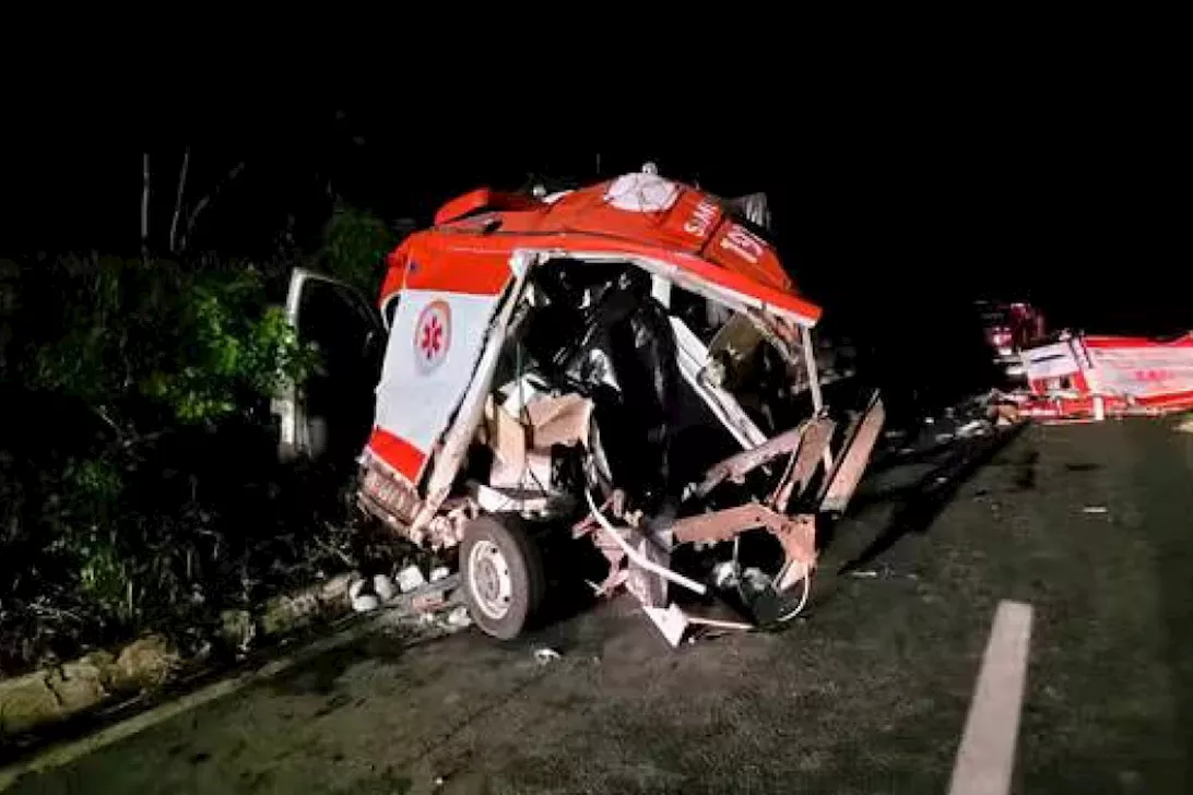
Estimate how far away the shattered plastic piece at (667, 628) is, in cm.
503.9
